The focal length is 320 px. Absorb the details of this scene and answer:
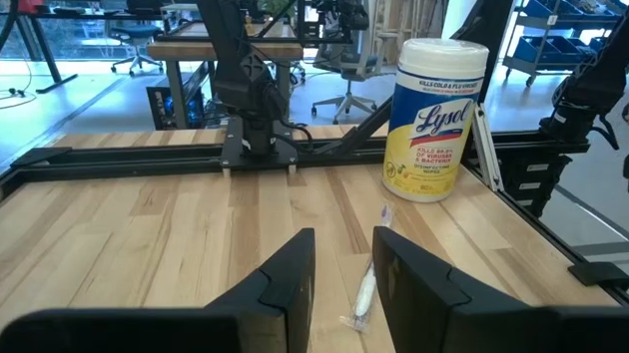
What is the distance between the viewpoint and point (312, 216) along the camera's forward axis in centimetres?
43.9

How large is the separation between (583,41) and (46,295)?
531.3 centimetres

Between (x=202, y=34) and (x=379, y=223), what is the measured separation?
1.81 metres

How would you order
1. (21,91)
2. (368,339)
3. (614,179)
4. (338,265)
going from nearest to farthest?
(368,339) < (338,265) < (614,179) < (21,91)

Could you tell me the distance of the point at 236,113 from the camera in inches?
19.84

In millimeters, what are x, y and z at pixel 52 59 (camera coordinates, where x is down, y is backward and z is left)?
(-1367, -3769, 3056)

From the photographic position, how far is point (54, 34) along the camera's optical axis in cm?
387.2

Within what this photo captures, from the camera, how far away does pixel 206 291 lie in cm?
32.8

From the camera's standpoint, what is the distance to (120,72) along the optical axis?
437.4 cm

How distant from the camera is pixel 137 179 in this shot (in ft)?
1.68

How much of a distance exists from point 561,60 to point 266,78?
15.486ft

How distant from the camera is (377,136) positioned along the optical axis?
638mm

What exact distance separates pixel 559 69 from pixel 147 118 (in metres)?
4.71

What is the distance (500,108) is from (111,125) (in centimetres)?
375.6

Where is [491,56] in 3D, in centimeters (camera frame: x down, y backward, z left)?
(-18.7, -49.8, -27.6)

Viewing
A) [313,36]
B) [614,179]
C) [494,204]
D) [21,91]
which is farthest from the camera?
[21,91]

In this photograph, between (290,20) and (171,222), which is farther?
(290,20)

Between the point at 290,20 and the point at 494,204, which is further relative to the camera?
the point at 290,20

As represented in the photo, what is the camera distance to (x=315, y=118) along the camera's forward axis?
293.5 centimetres

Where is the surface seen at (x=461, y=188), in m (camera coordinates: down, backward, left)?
(0.020, -0.508, -0.233)

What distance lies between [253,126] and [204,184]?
119 mm

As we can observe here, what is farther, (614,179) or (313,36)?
(614,179)

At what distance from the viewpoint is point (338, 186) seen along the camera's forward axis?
507mm
